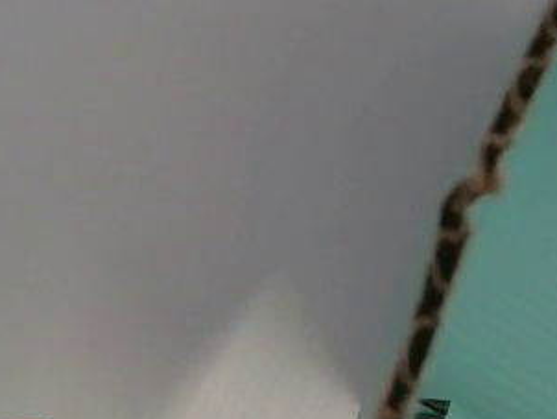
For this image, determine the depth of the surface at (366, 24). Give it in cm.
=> approximately 22.5 cm
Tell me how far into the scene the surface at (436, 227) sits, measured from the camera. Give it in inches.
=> approximately 8.6 in
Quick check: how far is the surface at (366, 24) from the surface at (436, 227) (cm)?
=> approximately 6.7 cm
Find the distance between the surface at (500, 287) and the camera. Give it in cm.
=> approximately 22.0 cm
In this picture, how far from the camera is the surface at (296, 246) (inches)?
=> approximately 8.2 in
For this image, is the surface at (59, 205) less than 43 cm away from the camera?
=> yes
